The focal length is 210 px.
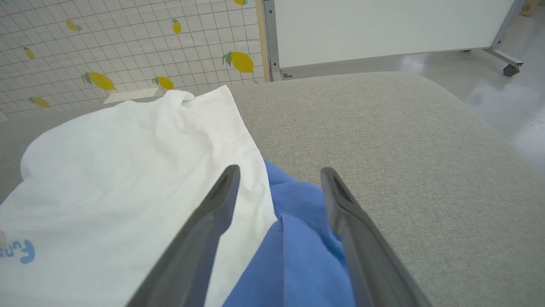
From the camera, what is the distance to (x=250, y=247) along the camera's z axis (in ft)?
0.58

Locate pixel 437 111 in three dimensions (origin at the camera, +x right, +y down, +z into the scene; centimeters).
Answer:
(24.6, -6.2, 30.3)

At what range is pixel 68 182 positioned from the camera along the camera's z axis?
0.766 feet

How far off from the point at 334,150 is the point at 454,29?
122.3cm

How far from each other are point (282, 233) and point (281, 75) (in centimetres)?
103.5

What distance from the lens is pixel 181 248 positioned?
6.1 centimetres

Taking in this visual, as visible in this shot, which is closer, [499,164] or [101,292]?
[101,292]

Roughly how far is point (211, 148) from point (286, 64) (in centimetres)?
92.4

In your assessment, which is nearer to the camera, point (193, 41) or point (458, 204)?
point (458, 204)

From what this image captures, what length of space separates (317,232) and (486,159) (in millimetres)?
233

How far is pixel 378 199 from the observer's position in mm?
201

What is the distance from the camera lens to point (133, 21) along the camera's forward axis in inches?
28.03

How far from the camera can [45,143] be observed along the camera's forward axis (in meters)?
0.26

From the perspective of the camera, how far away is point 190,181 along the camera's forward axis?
0.739 ft

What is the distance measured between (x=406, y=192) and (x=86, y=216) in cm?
32.4

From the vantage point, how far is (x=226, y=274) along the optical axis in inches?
6.45

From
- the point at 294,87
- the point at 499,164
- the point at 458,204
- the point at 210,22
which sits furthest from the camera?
the point at 210,22

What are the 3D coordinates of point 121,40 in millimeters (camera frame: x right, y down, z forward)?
(-554, -415, 752)

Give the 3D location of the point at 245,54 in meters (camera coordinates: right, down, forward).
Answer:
(-0.103, -0.385, 0.819)

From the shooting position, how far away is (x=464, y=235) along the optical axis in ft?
0.59

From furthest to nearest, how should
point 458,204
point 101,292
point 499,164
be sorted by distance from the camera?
point 499,164 → point 458,204 → point 101,292

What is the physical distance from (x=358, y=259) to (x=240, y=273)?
0.13 meters
